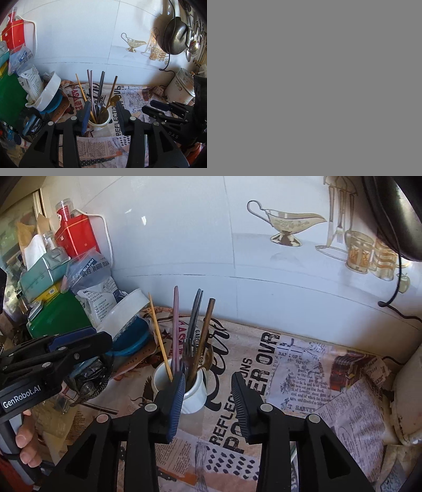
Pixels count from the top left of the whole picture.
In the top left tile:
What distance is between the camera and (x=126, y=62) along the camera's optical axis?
372 millimetres

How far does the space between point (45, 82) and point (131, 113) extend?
45.4 cm

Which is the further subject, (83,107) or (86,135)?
(83,107)

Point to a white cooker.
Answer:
(181, 89)

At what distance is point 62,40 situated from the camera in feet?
0.85

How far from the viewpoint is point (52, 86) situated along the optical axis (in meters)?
0.24

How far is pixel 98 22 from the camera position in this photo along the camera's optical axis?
0.23 meters

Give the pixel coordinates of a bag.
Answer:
[23,62]

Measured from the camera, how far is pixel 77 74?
1.269ft

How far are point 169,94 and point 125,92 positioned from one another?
0.36 meters

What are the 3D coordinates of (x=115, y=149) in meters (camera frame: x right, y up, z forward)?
(0.047, -0.274, 0.241)

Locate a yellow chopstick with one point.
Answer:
[80, 87]

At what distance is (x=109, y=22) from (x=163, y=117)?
0.33m

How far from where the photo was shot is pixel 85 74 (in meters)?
0.40

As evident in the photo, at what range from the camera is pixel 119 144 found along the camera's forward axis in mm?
258

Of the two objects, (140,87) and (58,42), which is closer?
(58,42)

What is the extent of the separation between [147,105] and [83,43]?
0.49m

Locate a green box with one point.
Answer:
[10, 99]

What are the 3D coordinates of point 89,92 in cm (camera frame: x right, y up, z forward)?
(-8.0, -5.2, 44.4)

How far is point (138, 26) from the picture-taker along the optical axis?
0.25 meters

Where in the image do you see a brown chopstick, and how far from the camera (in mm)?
(113, 89), 256 mm

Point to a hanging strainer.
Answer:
(193, 47)

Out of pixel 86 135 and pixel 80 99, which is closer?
pixel 86 135
